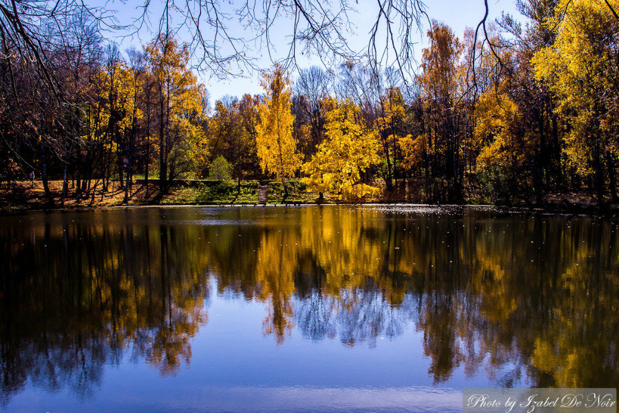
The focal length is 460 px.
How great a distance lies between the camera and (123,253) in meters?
12.2

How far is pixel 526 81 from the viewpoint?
22578mm

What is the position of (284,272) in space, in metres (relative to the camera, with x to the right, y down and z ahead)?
(-0.52, 1.37, 9.60)

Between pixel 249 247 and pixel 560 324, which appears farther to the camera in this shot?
pixel 249 247

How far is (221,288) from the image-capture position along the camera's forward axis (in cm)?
834

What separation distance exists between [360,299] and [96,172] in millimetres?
33636

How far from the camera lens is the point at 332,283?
8.53m

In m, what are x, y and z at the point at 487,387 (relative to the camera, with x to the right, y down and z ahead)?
(1.70, 1.72, 4.38)

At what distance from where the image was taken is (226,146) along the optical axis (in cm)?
5322

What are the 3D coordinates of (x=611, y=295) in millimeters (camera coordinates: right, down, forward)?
(4970, 1458, 7570)

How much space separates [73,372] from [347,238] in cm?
1088

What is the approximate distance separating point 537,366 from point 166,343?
4.17 m

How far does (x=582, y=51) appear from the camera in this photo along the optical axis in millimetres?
20453

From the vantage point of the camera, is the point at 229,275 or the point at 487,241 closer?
the point at 229,275

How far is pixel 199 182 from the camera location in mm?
39344

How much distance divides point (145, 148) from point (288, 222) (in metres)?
23.7

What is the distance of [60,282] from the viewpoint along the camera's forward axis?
8.83 m

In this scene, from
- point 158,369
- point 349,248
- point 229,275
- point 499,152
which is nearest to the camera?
point 158,369

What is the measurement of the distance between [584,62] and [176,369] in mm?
22314

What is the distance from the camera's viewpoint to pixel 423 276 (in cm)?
909

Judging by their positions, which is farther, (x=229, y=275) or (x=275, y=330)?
(x=229, y=275)

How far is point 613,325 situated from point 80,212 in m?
27.4

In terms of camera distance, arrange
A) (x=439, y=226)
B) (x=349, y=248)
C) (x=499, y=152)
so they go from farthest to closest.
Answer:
(x=499, y=152)
(x=439, y=226)
(x=349, y=248)
